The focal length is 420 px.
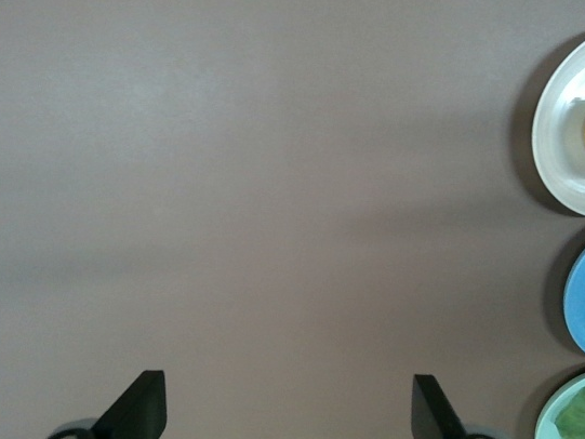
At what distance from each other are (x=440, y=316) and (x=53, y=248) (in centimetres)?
46.0

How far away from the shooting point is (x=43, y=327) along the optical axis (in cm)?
51.7

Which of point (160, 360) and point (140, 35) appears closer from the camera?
point (140, 35)

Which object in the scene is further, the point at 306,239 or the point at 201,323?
the point at 201,323

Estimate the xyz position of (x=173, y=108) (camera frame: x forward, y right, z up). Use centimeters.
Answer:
(44.7, -12.3, 11.5)

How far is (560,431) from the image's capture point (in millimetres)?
518

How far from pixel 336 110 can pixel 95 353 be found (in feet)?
1.346

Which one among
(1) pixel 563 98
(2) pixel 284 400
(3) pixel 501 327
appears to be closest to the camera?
(1) pixel 563 98

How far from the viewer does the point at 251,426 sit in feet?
1.781

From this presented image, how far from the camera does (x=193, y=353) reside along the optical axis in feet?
1.701

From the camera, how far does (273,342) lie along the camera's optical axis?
511 millimetres

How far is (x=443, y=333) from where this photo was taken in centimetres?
49.9

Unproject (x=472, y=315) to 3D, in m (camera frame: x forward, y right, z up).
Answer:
(0.492, 0.218, -0.116)

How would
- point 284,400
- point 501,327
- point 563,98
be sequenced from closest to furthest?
point 563,98, point 501,327, point 284,400

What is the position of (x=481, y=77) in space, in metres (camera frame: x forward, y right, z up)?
(0.426, 0.196, 0.147)

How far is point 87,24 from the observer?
0.430m

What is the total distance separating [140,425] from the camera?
0.423 feet

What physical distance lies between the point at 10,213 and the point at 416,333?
489 mm

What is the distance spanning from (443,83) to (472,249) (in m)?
0.187

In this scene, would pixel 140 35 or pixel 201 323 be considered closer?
pixel 140 35

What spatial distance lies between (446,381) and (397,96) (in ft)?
1.163

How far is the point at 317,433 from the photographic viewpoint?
0.542 metres

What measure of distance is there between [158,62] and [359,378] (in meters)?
0.431
